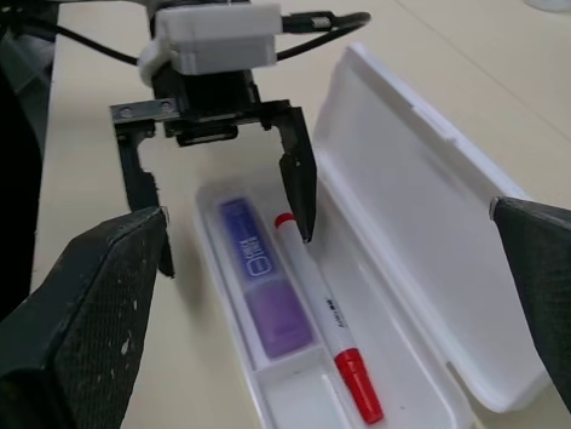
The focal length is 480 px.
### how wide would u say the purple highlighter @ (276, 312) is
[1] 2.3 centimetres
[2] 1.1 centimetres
[1]

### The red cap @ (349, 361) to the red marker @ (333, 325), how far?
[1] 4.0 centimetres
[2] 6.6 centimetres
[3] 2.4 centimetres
[3]

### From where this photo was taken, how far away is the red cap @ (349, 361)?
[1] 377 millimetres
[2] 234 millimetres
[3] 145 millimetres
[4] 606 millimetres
[2]

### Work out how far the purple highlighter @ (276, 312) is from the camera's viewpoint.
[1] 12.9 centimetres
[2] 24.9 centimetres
[2]

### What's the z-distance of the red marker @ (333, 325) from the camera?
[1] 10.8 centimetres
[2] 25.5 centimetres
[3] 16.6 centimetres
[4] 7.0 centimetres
[2]

